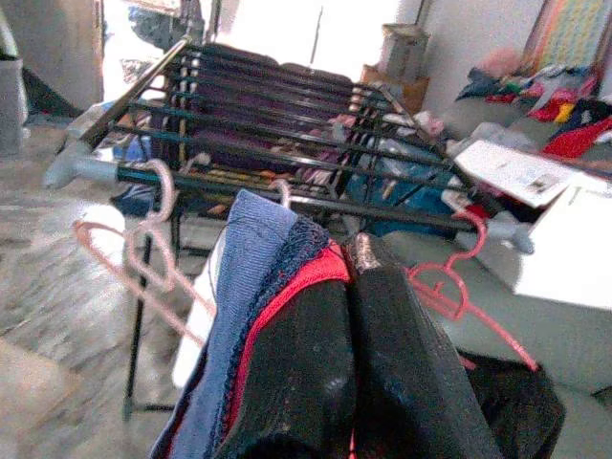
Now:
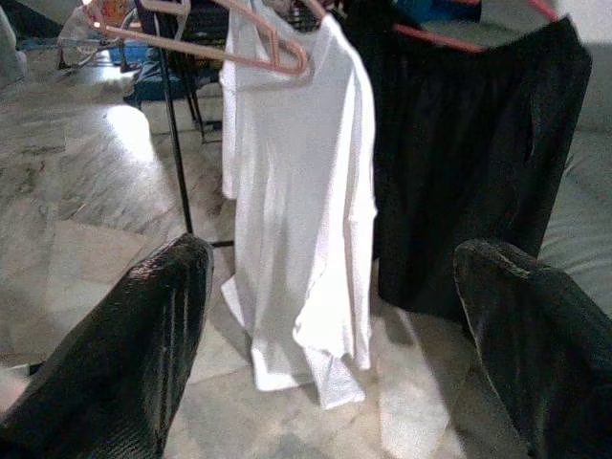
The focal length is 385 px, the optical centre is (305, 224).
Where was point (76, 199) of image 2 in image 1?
[19, 311]
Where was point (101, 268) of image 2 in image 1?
[15, 414]
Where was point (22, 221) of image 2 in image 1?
out of view
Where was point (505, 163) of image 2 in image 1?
out of view
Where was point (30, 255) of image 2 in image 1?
out of view
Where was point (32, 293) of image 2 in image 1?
out of view
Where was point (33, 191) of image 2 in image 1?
out of view
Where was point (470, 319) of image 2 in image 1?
on the gripper
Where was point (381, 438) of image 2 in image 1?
out of view
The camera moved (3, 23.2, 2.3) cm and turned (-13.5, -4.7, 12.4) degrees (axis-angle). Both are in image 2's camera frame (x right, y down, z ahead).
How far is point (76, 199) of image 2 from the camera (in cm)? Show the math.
In image 1: (19, 311)
Lens distortion: small
With the camera's turn undone = (19, 311) rotated by (13.5, 4.7, -12.4) degrees = (88, 268)
Parallax in y = 268 − 199 = 69 px
Pixels from centre = 268 − 224 = 44 px
Depth = (focal length × move down − pixels from centre × move ahead) / parallax = (385 × 23.2 − 44 × 2.3) / 69 = (8932 − 101.2) / 69 = 8830.8 / 69 = 128.0 cm
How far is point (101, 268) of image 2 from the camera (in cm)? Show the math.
In image 1: (15, 414)
Lens distortion: small
With the camera's turn undone = (15, 414) rotated by (13.5, 4.7, -12.4) degrees = (116, 351)
Parallax in y = 351 − 268 = 83 px
Pixels from centre = 351 − 224 = 127 px
Depth = (focal length × move down − pixels from centre × move ahead) / parallax = (385 × 23.2 − 127 × 2.3) / 83 = (8932 − 292.1) / 83 = 8639.9 / 83 = 104.1 cm
